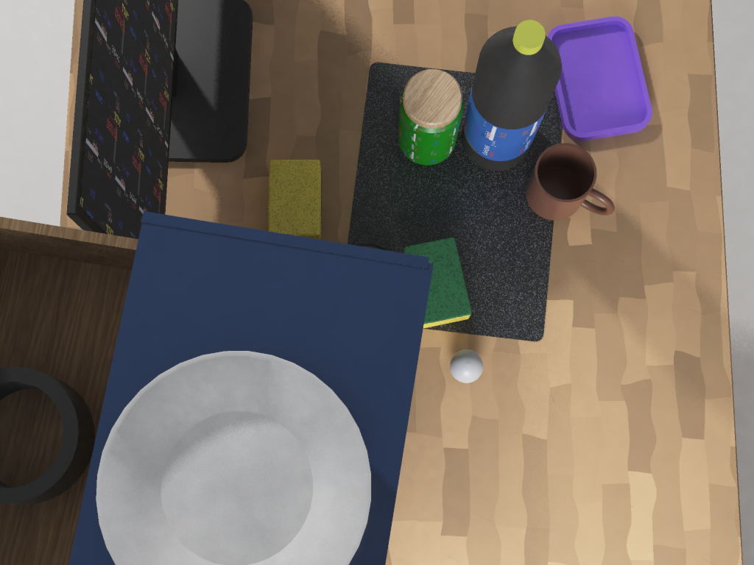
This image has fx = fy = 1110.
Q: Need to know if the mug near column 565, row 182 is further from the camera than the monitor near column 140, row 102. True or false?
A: True.
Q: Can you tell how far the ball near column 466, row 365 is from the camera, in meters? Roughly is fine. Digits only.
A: 1.3
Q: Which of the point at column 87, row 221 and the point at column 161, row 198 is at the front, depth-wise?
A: point at column 87, row 221
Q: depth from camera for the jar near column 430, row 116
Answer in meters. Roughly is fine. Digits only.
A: 1.2
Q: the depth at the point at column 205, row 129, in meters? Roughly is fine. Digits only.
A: 1.4
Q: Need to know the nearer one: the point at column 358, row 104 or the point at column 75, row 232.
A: point at column 75, row 232
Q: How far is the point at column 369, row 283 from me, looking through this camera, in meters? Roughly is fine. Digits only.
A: 0.8
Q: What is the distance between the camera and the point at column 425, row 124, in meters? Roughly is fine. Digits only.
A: 1.3
